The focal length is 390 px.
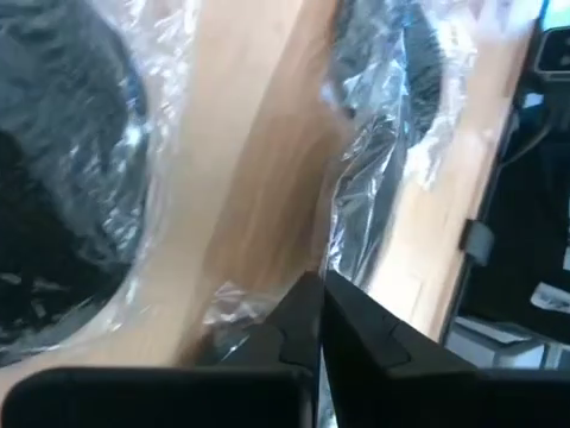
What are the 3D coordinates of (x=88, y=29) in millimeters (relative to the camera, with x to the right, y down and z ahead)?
(-49, -46, 97)

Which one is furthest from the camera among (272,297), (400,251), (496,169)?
(496,169)

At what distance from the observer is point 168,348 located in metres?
0.132

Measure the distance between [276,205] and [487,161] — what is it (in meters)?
0.227

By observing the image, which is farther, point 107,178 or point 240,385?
point 107,178

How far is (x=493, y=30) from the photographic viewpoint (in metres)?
0.276

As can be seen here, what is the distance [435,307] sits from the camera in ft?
0.940

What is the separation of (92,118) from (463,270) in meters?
0.296

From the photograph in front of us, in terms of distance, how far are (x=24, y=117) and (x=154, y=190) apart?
0.040m

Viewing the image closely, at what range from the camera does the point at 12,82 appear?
8.8cm

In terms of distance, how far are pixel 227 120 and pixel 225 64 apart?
19 mm

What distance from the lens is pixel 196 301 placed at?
5.41 inches

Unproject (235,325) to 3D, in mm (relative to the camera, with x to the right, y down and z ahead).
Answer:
(-19, 42, 145)

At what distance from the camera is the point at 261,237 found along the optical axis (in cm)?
15.5

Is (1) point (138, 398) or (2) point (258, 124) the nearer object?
(1) point (138, 398)

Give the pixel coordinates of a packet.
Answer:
(252, 320)

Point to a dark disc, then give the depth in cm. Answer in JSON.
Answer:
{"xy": [8, 203], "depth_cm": 9.0}

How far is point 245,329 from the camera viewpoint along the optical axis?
146 millimetres

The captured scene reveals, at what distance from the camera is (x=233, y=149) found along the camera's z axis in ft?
0.458
